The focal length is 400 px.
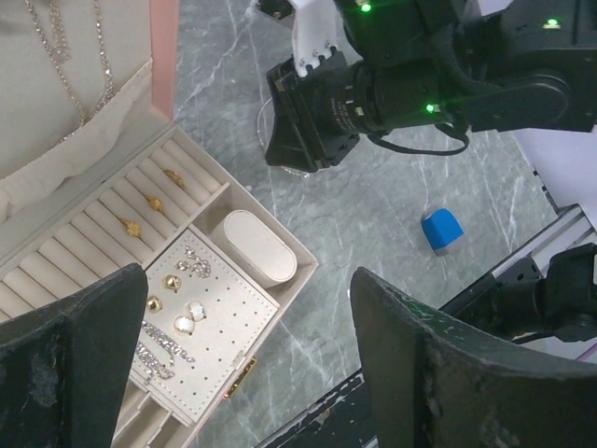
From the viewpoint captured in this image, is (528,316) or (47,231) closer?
(47,231)

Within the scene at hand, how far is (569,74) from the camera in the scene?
232mm

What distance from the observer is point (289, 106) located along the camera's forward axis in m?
0.344

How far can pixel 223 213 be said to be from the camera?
0.333m

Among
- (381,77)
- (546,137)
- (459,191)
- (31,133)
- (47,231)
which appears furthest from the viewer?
(546,137)

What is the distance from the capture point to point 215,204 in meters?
0.330

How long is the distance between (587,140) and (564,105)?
526 millimetres

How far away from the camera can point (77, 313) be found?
0.091 meters

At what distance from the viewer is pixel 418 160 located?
0.563 m

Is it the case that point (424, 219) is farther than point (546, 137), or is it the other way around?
point (546, 137)

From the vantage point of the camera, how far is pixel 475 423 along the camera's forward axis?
6.4 centimetres

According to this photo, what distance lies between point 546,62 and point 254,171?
278 millimetres

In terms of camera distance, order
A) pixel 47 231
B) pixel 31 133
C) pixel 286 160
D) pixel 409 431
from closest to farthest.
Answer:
pixel 409 431, pixel 31 133, pixel 47 231, pixel 286 160

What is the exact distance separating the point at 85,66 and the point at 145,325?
17.0 centimetres

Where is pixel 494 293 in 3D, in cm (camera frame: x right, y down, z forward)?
(24.9, 8.9, 53.5)

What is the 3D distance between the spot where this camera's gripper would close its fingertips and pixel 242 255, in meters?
0.167

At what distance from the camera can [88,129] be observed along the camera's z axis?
9.71 inches

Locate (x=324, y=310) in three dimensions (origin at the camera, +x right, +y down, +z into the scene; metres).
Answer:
(0.026, 0.091, 0.428)

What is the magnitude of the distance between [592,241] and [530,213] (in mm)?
143

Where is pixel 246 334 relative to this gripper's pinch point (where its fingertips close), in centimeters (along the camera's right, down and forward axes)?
(-2.0, 6.5, 15.2)

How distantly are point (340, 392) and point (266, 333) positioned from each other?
0.153m

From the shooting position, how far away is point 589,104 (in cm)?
24.2

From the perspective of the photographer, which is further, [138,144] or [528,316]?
[528,316]

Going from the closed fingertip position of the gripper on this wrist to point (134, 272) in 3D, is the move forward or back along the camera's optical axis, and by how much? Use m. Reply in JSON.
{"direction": "back", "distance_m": 0.018}

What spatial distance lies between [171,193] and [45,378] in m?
0.252

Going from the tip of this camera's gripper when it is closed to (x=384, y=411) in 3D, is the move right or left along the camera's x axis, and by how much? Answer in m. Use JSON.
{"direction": "right", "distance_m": 0.042}

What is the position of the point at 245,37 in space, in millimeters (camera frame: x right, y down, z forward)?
(-65, -226, 486)
